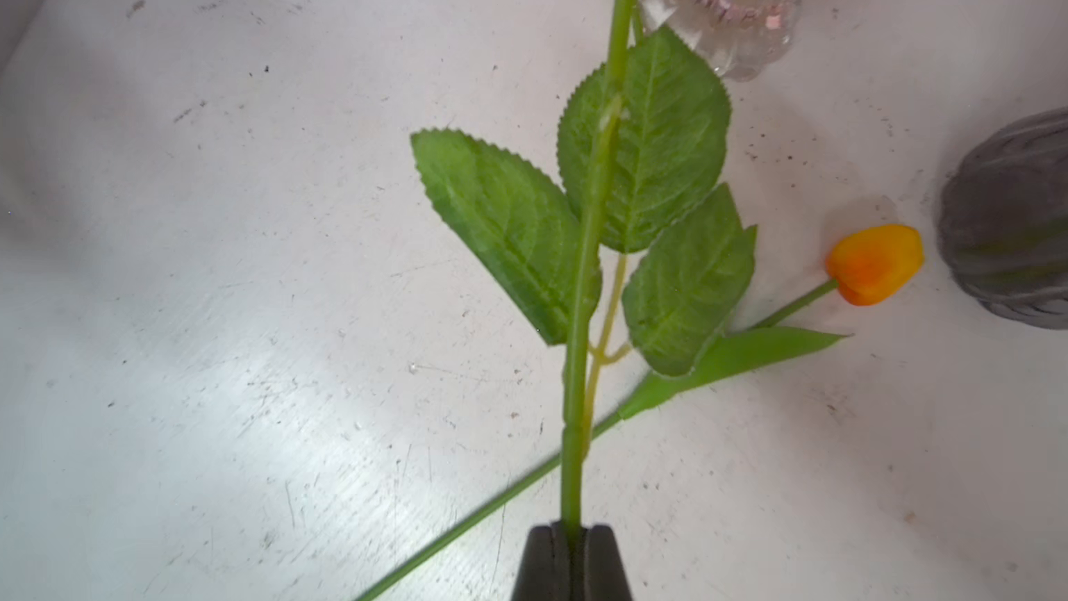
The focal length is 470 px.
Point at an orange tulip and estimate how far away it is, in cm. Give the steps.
Pixel: (878, 258)
Opposite edges: (860, 231), (895, 291)
Size in pixels = √((895 - 860)² + (291 - 231)²) = 69 px
Physical size ≈ 3.3 cm
Depth = focal length × physical size / size in pixels = 470 × 3.3 / 69 = 22.5 cm
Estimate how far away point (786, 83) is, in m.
0.263
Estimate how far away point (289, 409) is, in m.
0.231
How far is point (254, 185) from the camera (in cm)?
23.6
